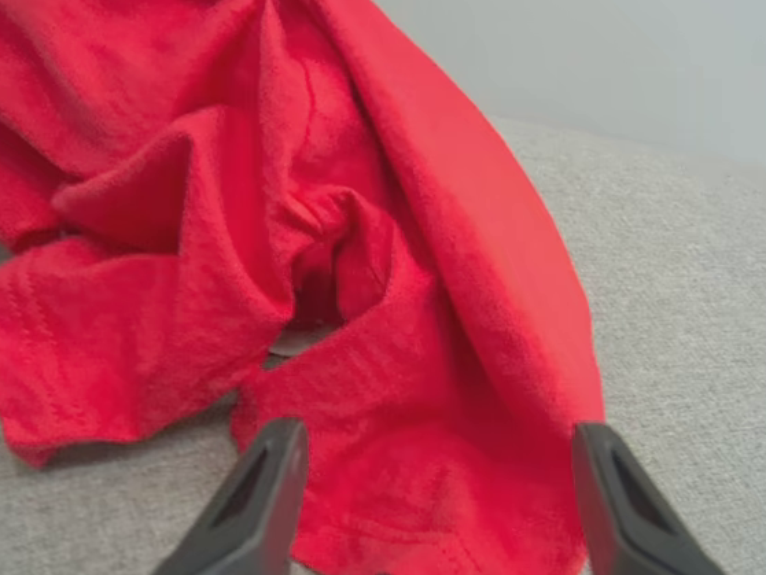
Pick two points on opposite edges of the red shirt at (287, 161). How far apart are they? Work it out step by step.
True span ≈ 13.6 cm
Edges: (142, 439), (372, 2)
Apparent span = √((372 - 142)² + (439 - 2)²) = 494 px
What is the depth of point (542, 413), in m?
0.157
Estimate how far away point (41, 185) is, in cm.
18.6
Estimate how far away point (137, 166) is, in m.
0.163
